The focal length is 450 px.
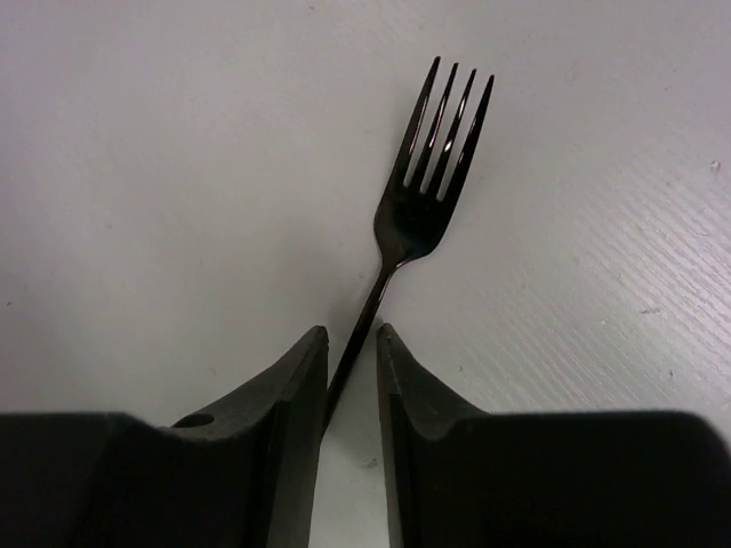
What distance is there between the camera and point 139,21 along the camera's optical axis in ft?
0.573

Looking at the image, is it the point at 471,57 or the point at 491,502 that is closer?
the point at 491,502

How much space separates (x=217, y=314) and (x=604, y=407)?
0.134 metres

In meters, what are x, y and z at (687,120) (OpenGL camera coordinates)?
(0.092, 0.045, -0.129)

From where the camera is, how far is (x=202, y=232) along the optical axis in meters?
0.169

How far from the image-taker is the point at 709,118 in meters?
0.128

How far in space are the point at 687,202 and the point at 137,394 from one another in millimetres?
201

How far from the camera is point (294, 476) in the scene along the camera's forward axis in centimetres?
9.5

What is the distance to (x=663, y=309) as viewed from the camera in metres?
0.132

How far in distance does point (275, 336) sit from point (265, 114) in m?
0.080

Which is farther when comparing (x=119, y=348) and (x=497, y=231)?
(x=119, y=348)

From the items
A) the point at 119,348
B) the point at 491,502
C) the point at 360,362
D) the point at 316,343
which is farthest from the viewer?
the point at 119,348

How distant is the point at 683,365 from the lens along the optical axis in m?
0.130

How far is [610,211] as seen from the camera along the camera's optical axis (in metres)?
0.135

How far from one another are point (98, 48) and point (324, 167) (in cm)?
11.0

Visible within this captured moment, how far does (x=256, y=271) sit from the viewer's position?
0.163 m

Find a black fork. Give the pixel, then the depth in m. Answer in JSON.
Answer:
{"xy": [428, 200], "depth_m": 0.145}

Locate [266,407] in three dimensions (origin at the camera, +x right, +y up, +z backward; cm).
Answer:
(-1.8, -2.4, -8.2)
